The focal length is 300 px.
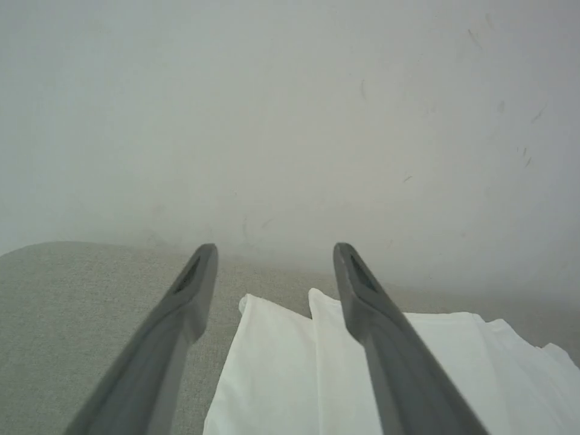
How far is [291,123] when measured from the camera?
410 mm

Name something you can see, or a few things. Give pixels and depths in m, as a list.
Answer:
- garment [475, 367]: 0.324 m

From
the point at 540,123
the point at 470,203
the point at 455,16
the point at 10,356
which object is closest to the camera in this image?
the point at 10,356

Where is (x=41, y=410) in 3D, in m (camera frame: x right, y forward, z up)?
(-0.182, 0.209, -0.142)

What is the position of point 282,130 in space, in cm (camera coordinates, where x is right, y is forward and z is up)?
(-1.1, 41.6, 12.1)

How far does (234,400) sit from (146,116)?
1.166 ft

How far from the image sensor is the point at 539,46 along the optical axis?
367mm

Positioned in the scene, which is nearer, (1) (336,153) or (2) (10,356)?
(2) (10,356)

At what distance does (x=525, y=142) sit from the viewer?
44.2 cm

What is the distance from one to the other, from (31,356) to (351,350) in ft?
0.949

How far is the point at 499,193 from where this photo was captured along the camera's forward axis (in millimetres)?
492

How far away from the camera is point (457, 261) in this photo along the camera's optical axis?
57.9 cm

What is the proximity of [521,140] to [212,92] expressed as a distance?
17.90 inches

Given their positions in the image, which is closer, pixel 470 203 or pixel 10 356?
pixel 10 356

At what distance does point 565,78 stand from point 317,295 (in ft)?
1.472

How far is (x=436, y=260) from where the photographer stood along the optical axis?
1.882 ft

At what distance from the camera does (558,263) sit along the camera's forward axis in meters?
0.597

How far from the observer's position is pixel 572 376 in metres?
0.347
